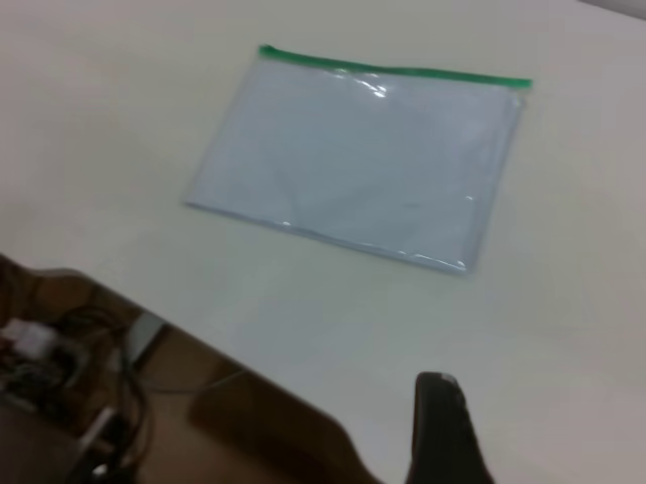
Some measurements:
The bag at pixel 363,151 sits 26 in from the camera.
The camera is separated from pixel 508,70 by 27 in.
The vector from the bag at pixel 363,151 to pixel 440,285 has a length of 7 in.
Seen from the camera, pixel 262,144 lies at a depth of 27 in.
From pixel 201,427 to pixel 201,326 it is 35 in.
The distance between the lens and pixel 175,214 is 26 in.
